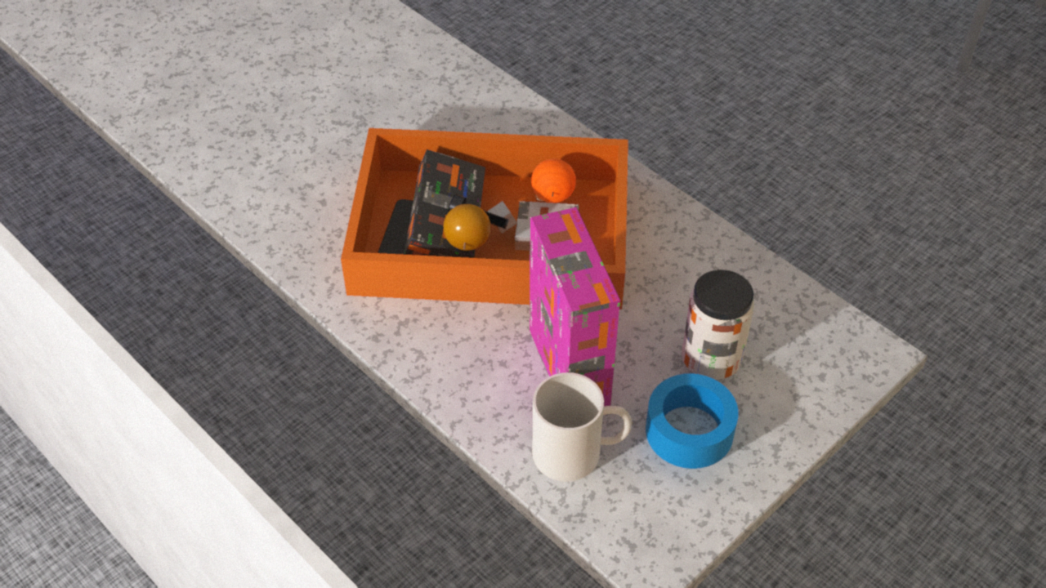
Query: Using depth, how far is the cube seen at (503, 213) from the spot at (342, 180)? Give it in cm. Round it.
Result: Approximately 28 centimeters.
Query: From this vantage point, how far off is the cube seen at (503, 213)? Give it in cm. Round it.
Result: It's 180 centimeters away.
Query: What depth does the camera see the mug seen at (570, 410) at? Give it in cm. Round it.
Result: It's roughly 160 centimeters from the lens.
Query: whether the box seen at (572, 300) is farther from the viewer than the spot at (518, 213)
Result: no
Query: How far is the spot at (493, 282) from me, looking through this camera? Give it in cm. Round it.
Result: 173 centimeters.
Query: Estimate the real-world distance between the mug seen at (570, 410) and the spot at (681, 131). Give it in cm. Round it.
Result: Just about 167 centimeters.
Query: Would you say the spot at (549, 337) sits under 400 centimeters away from the camera?
Result: yes
Query: Which is at a greater distance from the camera, the spot at (342, 180) or the spot at (681, 131)?
Result: The spot at (681, 131) is the farther one.
